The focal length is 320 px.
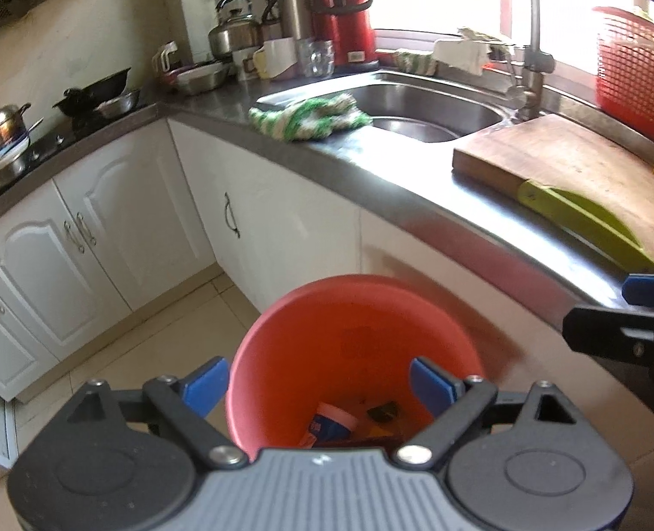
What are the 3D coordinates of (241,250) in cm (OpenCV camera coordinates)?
(-21.9, -3.9, 80.0)

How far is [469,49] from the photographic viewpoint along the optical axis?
0.41 metres

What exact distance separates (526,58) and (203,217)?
98.5cm

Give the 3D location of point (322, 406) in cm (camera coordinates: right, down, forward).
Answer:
(-0.5, 18.0, 38.2)

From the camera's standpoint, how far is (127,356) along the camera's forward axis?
38.17 inches

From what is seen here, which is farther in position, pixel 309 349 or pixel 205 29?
pixel 205 29

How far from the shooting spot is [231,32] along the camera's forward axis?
0.73 metres

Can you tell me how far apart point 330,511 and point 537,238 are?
0.21 meters

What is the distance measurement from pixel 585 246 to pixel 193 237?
111.3 cm

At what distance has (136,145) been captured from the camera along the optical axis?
0.77 meters

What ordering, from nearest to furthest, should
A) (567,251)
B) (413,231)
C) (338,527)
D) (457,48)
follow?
(338,527), (567,251), (413,231), (457,48)

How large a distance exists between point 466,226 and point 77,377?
134.9 cm

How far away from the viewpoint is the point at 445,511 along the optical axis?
4.0 centimetres

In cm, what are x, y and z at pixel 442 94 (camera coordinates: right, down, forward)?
(24.0, -35.9, 56.8)

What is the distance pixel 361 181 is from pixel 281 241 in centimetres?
29.4

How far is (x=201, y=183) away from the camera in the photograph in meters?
0.80

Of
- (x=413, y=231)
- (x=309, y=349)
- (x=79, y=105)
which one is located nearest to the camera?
(x=413, y=231)

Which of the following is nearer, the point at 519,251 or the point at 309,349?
the point at 519,251

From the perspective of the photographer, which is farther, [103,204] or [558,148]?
[103,204]

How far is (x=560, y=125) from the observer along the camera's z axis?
350 millimetres

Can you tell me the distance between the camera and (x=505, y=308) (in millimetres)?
225

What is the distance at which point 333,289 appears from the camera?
0.29m

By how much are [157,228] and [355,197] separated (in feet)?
2.95
